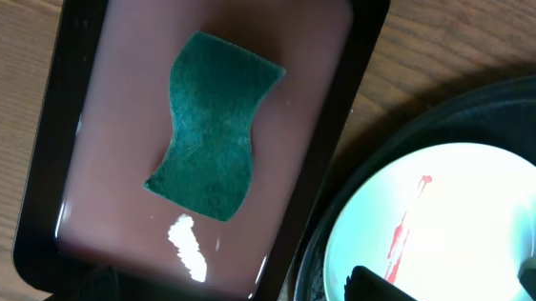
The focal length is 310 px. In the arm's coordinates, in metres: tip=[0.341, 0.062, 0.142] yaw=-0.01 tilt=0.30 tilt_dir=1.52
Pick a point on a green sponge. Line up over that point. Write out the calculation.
Green sponge: at (223, 77)
Spot straight below the gripper: (230, 194)
Error right in the picture ~ -0.005 m
Error up in the picture ~ 0.077 m
Picture right, in the arm's axes = (cos(yaw), sin(yaw)) = (cos(-0.01), sin(-0.01)) = (1.000, -0.010)
Picture up, in the arm's axes = (-sin(yaw), cos(yaw)) = (0.010, 1.000)
Move = error right * picture right + error up * picture up = -0.005 * (1.000, -0.010) + 0.077 * (0.010, 1.000) = (-0.004, 0.077) m
New position = tip + move = (0.341, 0.062) + (-0.004, 0.077) = (0.337, 0.139) m
Distance to move = sqrt((-0.004)**2 + 0.077**2) = 0.077 m
Lined up already (within 0.02 m)? 0.077 >= 0.02, so no
